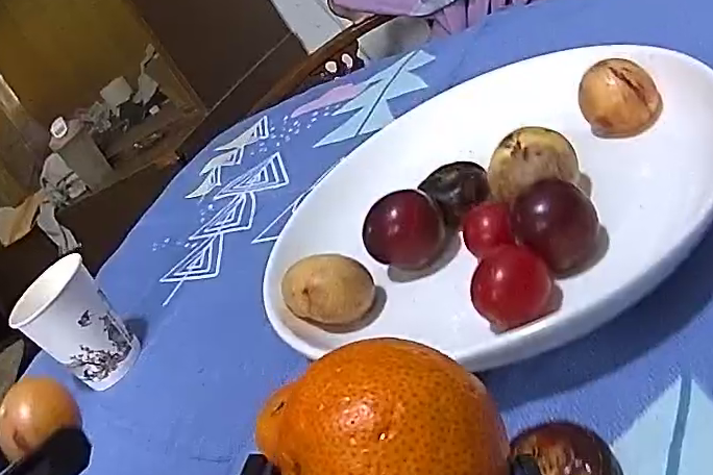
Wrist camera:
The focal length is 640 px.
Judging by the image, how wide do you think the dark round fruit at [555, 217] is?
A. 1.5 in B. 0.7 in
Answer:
A
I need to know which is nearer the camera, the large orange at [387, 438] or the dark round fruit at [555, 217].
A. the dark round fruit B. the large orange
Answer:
B
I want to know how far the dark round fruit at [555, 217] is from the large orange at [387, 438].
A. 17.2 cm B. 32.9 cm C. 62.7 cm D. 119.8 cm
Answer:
A
